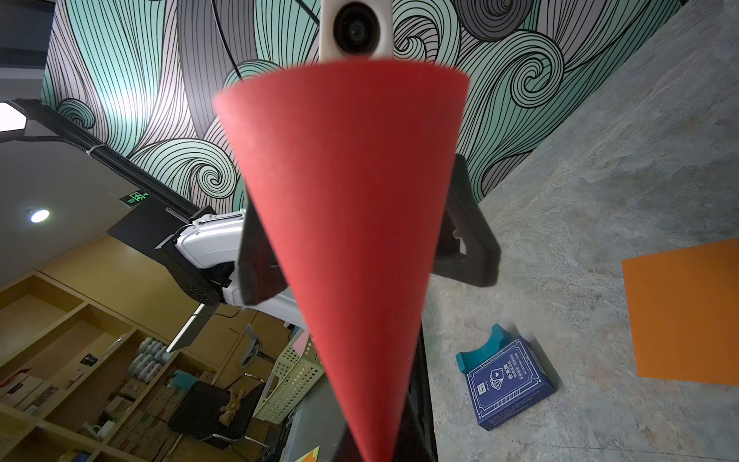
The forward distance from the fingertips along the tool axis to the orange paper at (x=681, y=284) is 12.7 cm.
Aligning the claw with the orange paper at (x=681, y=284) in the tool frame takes 27.4 cm to the right and 5.9 cm down.
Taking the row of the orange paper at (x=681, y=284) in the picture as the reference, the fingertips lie below it.
